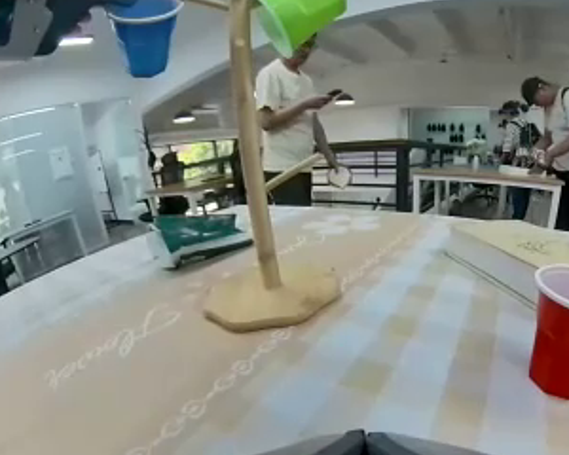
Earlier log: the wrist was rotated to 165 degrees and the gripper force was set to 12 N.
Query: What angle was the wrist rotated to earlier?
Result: 165 degrees
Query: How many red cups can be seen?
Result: There is one red cup.
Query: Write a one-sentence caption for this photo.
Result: A wooden stand holding colourful cups sits on a cloth-covered table in a bright indoor space with people in the background.
Query: What's the depth to the flat tan box seen at (522, 247) (centimetres)? Roughly is fine.
Result: around 26 centimeters
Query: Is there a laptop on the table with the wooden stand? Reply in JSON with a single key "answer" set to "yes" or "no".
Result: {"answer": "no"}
